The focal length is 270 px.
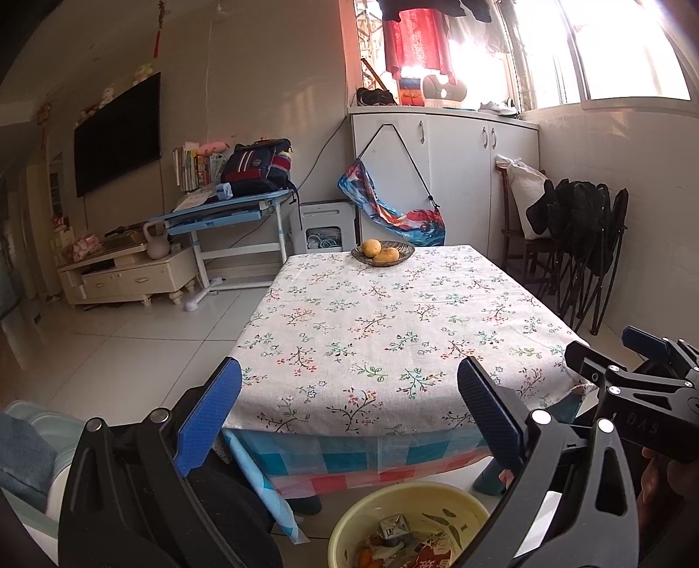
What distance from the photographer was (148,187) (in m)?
1.507

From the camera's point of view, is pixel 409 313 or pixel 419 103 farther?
pixel 419 103

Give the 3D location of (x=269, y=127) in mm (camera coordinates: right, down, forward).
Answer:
(-487, -968, 1417)

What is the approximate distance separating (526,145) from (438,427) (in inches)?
67.18

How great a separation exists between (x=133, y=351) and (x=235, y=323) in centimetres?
60.4

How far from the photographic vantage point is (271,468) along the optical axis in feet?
0.968

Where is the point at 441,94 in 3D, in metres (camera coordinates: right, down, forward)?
(0.597, -1.218, 1.342)

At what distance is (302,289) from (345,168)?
1.233 m

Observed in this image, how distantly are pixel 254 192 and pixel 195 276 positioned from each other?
852 millimetres

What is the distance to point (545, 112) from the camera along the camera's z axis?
1047mm

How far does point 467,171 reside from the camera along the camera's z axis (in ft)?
4.313

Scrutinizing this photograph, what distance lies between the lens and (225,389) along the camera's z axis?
0.296ft

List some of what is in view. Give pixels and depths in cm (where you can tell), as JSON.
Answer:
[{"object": "trash", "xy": [396, 535]}, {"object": "yellow bowl", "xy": [350, 522]}, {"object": "desk", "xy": [393, 323], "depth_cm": 38.2}]

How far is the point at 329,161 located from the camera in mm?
1507

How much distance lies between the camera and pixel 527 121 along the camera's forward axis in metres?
1.248

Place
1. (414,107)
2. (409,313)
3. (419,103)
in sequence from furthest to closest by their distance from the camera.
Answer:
(419,103)
(414,107)
(409,313)

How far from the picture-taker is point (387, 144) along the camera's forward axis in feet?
4.145

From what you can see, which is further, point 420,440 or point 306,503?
point 306,503
